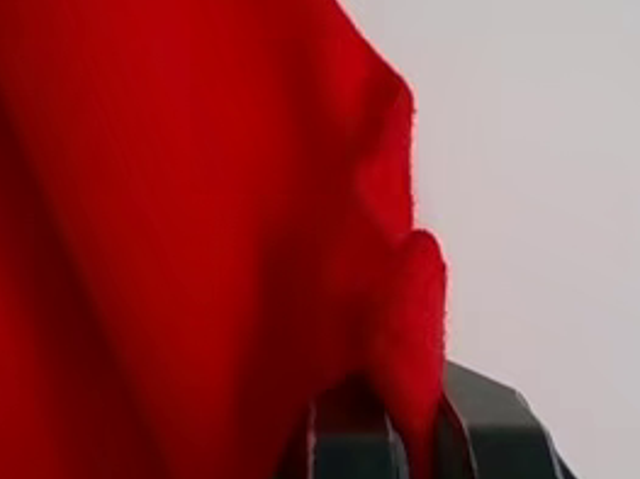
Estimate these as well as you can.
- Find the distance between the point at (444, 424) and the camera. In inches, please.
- Around 3.0 inches.
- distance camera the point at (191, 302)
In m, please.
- Around 0.109 metres.
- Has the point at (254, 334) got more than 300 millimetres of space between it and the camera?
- No
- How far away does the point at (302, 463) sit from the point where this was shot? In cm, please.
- Around 7.0 centimetres.
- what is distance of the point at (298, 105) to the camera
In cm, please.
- It's 12.9 centimetres away.
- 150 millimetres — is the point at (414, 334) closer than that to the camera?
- Yes
